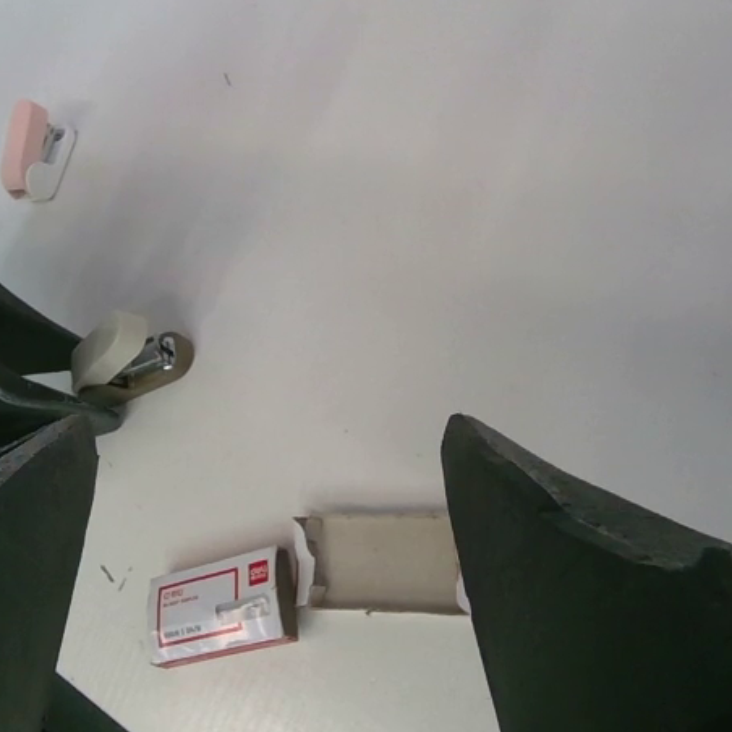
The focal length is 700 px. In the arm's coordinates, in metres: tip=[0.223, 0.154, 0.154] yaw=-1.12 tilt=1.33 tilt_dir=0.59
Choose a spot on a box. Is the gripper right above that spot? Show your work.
Box: at (221, 606)
Where the gripper would land: (466, 523)
Error right in the picture ≈ -0.103 m
Error up in the picture ≈ -0.028 m
Picture right, in the arm's axes = (cos(yaw), sin(yaw)) = (cos(-1.12), sin(-1.12)) = (0.436, -0.900)
Picture up, in the arm's axes = (-sin(yaw), cos(yaw)) = (0.900, 0.436)
Move = error right · picture right + error up · picture up = -0.103 · (0.436, -0.900) + (-0.028) · (0.900, 0.436) = (-0.070, 0.080) m
New position = tip + move = (0.223, 0.154) + (-0.070, 0.080) = (0.153, 0.234) m
Length of the move = √((-0.070)² + 0.080²) = 0.106 m
Lined up (within 0.02 m)? 0.106 ≥ 0.02, so no
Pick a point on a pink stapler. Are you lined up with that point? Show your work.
Pink stapler: at (39, 144)
Where the gripper would land: (466, 523)
Error right in the picture ≈ -0.261 m
Error up in the picture ≈ 0.275 m
Picture right, in the arm's axes = (cos(yaw), sin(yaw)) = (cos(-1.12), sin(-1.12)) = (0.436, -0.900)
Picture up, in the arm's axes = (-sin(yaw), cos(yaw)) = (0.900, 0.436)
Move = error right · picture right + error up · picture up = -0.261 · (0.436, -0.900) + 0.275 · (0.900, 0.436) = (0.134, 0.355) m
New position = tip + move = (0.223, 0.154) + (0.134, 0.355) = (0.357, 0.509) m
Length of the move = √(0.134² + 0.355²) = 0.379 m
Lined up (within 0.02 m)? 0.379 ≥ 0.02, so no
